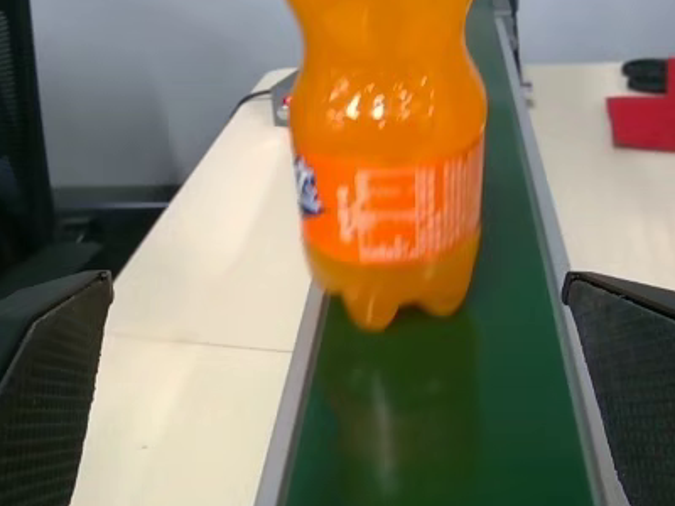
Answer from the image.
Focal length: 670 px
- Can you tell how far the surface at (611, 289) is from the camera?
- 0.096 m.
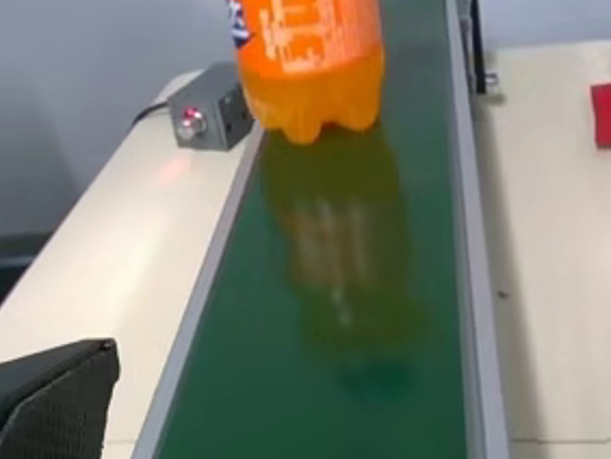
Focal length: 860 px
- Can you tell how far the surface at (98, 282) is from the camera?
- 0.490 m.
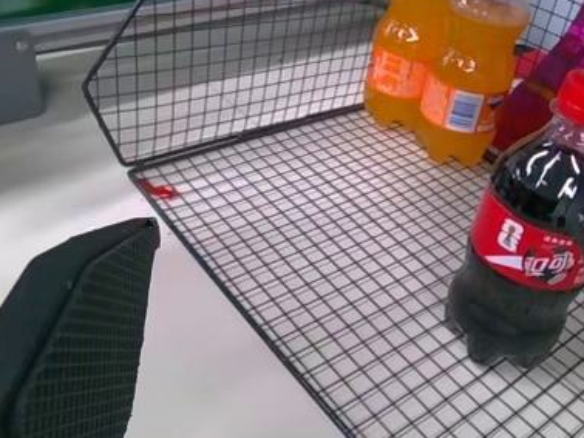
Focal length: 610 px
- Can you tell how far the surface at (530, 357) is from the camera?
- 0.316 m.
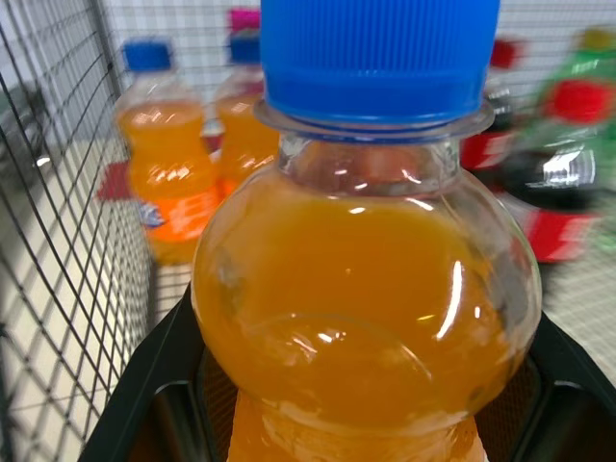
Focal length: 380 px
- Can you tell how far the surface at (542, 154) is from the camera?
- 0.213 m.
